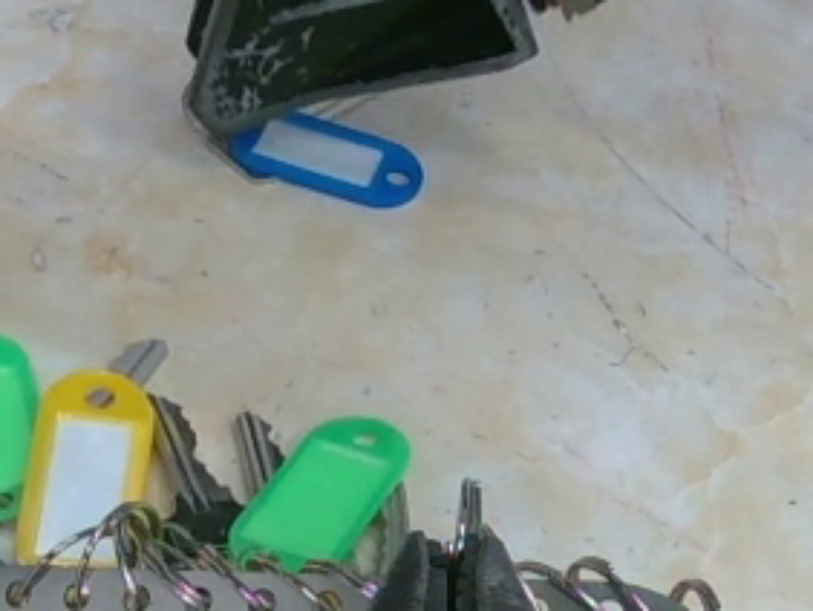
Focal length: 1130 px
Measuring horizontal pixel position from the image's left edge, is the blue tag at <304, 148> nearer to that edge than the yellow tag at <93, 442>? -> No
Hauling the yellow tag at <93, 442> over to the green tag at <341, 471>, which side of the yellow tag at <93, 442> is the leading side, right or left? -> Right
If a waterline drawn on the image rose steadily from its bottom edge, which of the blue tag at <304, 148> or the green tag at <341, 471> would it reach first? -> The green tag
